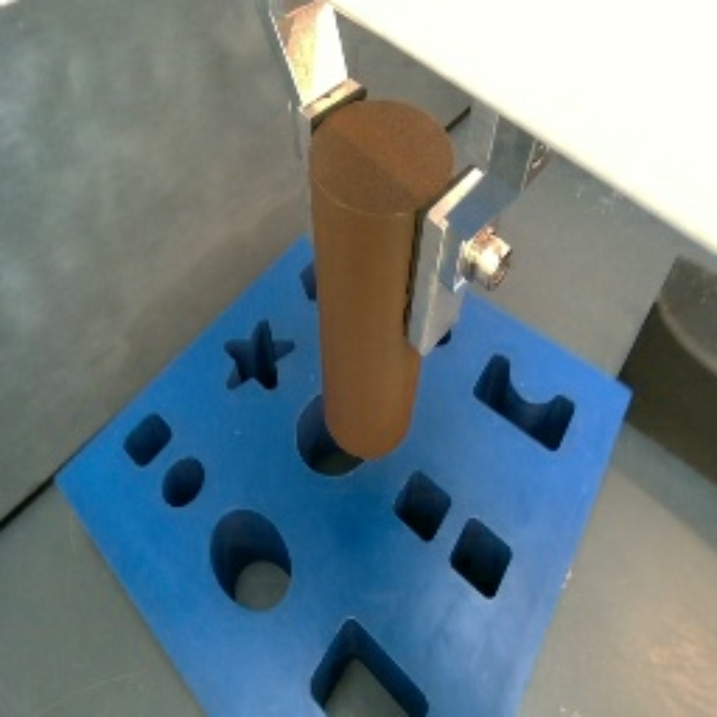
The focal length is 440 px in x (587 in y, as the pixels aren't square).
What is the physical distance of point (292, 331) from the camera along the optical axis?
0.926 ft

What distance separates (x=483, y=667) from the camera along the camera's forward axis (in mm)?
181

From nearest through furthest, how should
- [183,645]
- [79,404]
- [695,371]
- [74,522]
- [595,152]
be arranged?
[595,152] → [183,645] → [695,371] → [74,522] → [79,404]

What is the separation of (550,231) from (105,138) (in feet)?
1.229

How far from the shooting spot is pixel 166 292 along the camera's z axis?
333 millimetres

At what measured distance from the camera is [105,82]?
0.315 m

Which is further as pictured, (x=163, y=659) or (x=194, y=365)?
(x=194, y=365)

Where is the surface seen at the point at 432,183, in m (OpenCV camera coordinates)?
(0.022, -0.036, 0.117)

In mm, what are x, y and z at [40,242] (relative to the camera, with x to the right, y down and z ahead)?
(-208, -60, 292)

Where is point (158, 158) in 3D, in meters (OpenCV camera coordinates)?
(-0.146, -0.116, 0.332)

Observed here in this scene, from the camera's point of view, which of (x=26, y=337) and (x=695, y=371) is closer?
(x=695, y=371)

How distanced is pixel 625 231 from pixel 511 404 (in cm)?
23.8

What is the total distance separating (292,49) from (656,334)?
0.799 ft

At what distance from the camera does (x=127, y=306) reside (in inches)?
12.54

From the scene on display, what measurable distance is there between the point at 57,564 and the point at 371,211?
0.267 meters

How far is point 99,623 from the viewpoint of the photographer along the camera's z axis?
0.804ft

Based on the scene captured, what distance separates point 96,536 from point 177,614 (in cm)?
5.7

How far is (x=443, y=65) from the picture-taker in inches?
3.19

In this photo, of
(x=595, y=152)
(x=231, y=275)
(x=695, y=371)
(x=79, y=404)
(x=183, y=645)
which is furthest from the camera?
(x=231, y=275)

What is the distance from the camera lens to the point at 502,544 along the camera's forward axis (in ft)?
0.686

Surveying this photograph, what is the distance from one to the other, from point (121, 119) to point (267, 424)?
8.42 inches

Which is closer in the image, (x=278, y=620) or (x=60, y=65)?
(x=278, y=620)

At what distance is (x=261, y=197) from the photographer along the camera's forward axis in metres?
0.376
